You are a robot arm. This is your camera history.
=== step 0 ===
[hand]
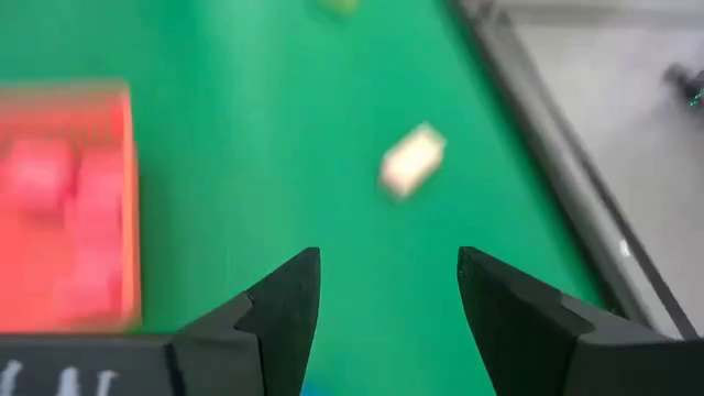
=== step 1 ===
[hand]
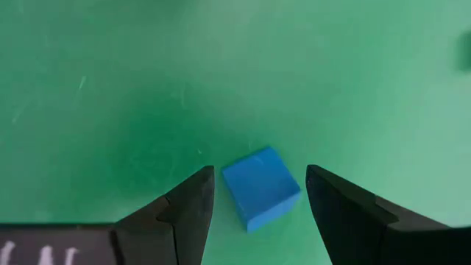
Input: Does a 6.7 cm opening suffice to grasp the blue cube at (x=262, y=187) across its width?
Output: Yes
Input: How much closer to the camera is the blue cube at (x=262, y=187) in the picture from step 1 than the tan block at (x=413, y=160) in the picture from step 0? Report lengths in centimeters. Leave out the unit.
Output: 19.6
